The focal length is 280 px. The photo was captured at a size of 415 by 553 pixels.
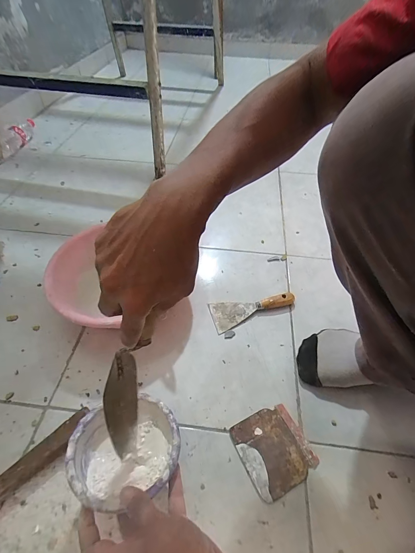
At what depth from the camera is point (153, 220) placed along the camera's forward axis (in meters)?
0.224

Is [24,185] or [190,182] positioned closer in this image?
[190,182]

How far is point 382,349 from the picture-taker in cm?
39.6

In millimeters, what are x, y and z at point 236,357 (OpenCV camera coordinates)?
(54, 149, 514)

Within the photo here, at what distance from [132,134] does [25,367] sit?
97.4 cm

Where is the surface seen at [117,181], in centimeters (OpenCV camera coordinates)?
(-27.7, -29.1, 86.1)

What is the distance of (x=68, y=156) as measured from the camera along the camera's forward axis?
98.7 centimetres

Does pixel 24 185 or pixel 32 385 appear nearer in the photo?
pixel 32 385

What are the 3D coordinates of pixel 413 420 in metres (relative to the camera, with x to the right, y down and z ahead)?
(0.327, 0.229, 0.446)

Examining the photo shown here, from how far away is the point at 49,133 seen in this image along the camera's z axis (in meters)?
1.070

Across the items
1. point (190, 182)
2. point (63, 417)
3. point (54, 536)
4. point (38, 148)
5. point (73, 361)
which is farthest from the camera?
point (38, 148)

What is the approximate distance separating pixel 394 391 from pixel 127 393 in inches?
17.02

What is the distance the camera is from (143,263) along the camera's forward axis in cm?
22.6

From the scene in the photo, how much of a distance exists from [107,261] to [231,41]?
214.8 centimetres

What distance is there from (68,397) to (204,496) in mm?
258

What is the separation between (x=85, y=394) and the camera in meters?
0.466

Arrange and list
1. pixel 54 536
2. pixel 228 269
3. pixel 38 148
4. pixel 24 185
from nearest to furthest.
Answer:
pixel 54 536 → pixel 228 269 → pixel 24 185 → pixel 38 148

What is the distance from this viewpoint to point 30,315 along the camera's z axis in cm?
56.2

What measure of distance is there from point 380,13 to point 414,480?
0.554 meters

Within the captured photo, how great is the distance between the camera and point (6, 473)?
36.9cm

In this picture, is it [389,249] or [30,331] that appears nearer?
[389,249]

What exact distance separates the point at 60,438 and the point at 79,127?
1.131 m

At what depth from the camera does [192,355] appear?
50.8cm
